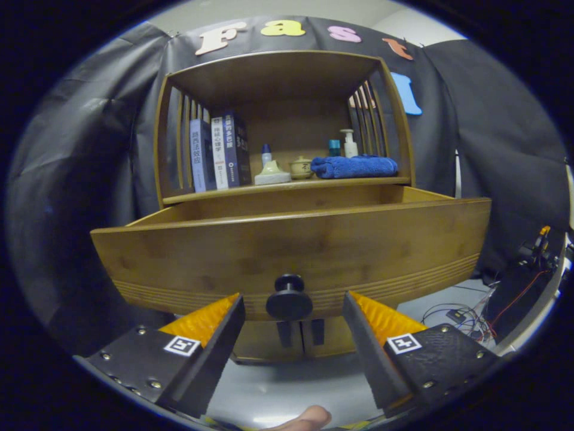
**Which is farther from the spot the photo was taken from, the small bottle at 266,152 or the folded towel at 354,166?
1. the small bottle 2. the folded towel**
1. the small bottle

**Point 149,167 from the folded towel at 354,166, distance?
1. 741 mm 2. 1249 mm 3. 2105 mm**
1. 741 mm

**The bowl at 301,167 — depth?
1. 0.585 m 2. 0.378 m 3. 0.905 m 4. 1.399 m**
1. 0.585 m

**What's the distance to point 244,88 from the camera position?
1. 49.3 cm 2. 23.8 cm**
1. 49.3 cm

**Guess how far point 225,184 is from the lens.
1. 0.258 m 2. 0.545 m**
2. 0.545 m

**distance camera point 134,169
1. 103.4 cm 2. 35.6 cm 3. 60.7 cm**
3. 60.7 cm

